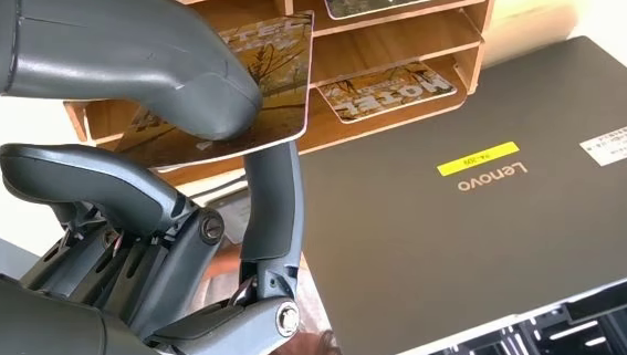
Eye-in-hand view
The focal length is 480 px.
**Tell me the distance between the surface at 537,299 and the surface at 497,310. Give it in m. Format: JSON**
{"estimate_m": 0.030}

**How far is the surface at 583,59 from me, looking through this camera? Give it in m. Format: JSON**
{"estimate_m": 0.511}

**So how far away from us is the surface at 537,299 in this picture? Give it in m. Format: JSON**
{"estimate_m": 0.361}

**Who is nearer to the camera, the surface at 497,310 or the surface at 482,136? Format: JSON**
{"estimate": "surface at 497,310"}

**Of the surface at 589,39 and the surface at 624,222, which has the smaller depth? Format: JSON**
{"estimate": "surface at 624,222"}

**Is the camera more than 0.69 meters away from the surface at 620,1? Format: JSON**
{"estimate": false}

